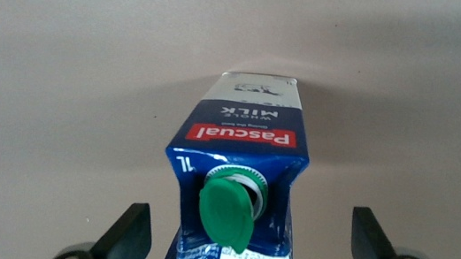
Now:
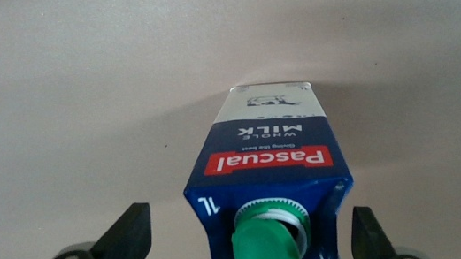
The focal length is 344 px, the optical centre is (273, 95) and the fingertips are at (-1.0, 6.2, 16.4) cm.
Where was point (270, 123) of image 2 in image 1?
[251, 106]
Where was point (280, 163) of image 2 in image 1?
[251, 139]
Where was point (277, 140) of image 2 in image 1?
[253, 121]
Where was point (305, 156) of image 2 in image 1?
[274, 137]
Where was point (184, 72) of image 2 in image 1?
[183, 51]
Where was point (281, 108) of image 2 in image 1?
[264, 96]
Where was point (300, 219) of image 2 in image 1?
[260, 186]
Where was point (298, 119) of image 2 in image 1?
[276, 107]
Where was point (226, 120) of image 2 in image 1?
[213, 99]
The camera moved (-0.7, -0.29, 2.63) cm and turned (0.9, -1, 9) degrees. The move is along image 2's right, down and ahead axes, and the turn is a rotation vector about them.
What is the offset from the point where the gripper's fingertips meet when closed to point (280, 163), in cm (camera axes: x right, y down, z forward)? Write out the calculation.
Match in image 1: (251, 139)
Lens distortion: small
Corrected for the turn = (251, 139) rotated by (-0.9, 1, -9) degrees = (265, 147)
Disparity in y = 147 - 163 = -16 px
Pixels from centre = 147 - 95 = 52 px
Depth = (focal length * move down - pixels from centre * move ahead) / disparity = (344 * (-0.29) - 52 * 2.63) / (-16) = (-99.76 - 136.76) / (-16) = -236.52 / (-16) = 14.8 cm
Right of the camera = (x - centre x) * depth / focal length = (280 - 273) * 14.8 / 344 = 0.3 cm
Down from the camera = (y - centre y) * depth / focal length = (163 - 95) * 14.8 / 344 = 2.9 cm
From the fingertips = (right, down, depth) - fingertips = (0.3, 2.9, 14.8) - (-1.0, 6.2, 16.4) = (1.3, -3.3, -1.6) cm
If I closed now, would that point be between the fingertips? no
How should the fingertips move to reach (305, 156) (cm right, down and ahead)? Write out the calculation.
Match in image 1: (274, 137)
Lens distortion: small
Corrected for the turn = (274, 137) rotated by (-0.9, 1, -9) degrees = (287, 141)
Disparity in x = 287 - 305 = -18 px
Pixels from centre = 287 - 273 = 14 px
Depth = (focal length * move right - pixels from centre * move ahead) / disparity = (344 * (-0.7) - 14 * 2.63) / (-18) = (-240.8 - 36.82) / (-18) = -277.62 / (-18) = 15.4 cm
Right of the camera = (x - centre x) * depth / focal length = (305 - 273) * 15.4 / 344 = 1.4 cm
Down from the camera = (y - centre y) * depth / focal length = (156 - 95) * 15.4 / 344 = 2.7 cm
From the fingertips = (right, down, depth) - fingertips = (1.4, 2.7, 15.4) - (-1.0, 6.2, 16.4) = (2.4, -3.5, -1.0) cm
If I closed now, would that point be between the fingertips? no
